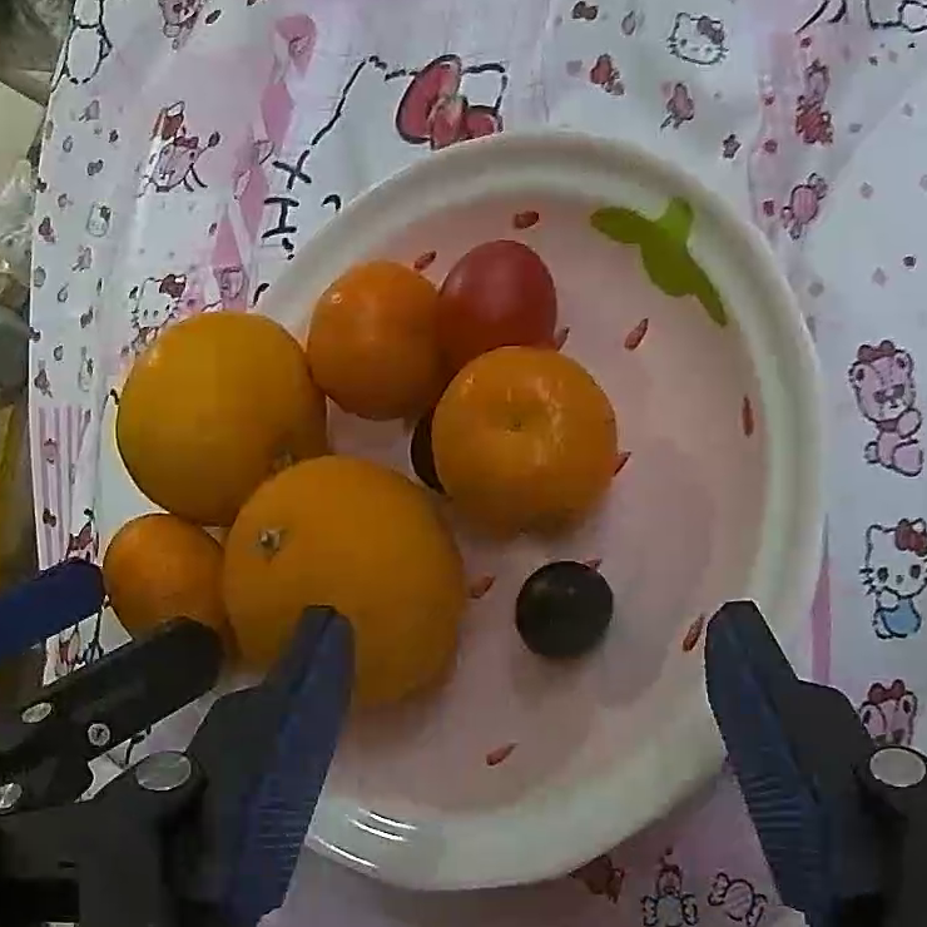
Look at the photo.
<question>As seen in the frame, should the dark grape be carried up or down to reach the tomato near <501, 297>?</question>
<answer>up</answer>
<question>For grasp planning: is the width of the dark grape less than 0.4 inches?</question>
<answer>no</answer>
